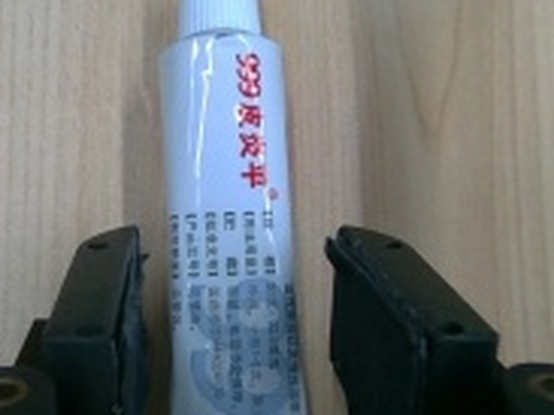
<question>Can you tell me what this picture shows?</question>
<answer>A pale tube with a ribbed cap and red and dark printed characters lies on a light wood-grain surface, with black gripper jaws on either side of it.</answer>
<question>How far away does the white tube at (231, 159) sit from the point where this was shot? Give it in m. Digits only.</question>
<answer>0.10</answer>
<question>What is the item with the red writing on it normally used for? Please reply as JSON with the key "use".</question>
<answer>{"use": "storing a cream or ointment and squeezing it out"}</answer>
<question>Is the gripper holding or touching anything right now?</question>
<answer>No, its two black jaws are open and don't appear to be touching anything.</answer>
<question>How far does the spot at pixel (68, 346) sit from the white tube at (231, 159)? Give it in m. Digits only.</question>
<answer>0.05</answer>
